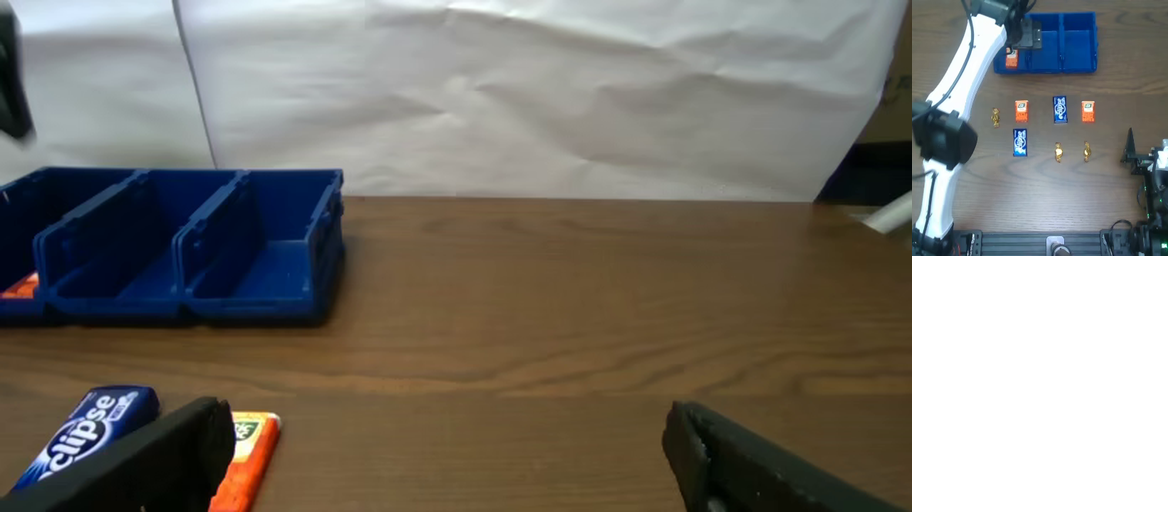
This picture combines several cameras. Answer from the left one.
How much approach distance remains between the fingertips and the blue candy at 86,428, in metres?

~0.107 m

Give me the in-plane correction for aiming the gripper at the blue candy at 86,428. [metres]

left: 0.209 m, down: 0.133 m

